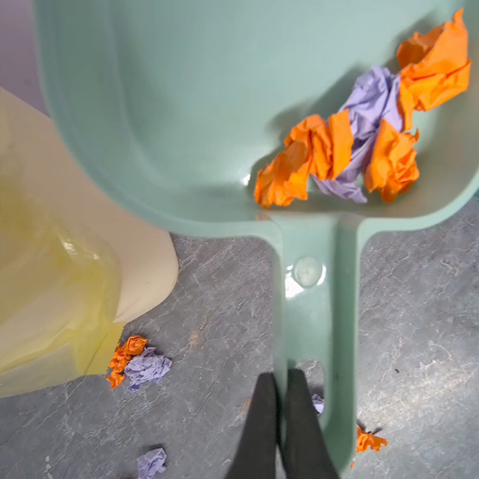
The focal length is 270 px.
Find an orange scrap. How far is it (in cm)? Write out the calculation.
Pixel: (132, 348)
Edge pixels: (107, 380), (138, 335)
Apparent size = sqrt((138 - 107)**2 + (380 - 335)**2) = 55 px
True size ~ 6.6 cm
Distance from the camera = focal length * true size / apparent size = 270 * 6.6 / 55 = 32.4 cm
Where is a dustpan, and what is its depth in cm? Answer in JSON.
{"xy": [180, 87], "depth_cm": 9.8}
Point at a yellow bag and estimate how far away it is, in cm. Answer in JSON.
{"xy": [2, 288], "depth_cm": 14.2}
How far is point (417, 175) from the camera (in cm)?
10.9
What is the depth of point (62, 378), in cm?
20.4
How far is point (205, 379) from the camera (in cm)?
34.0
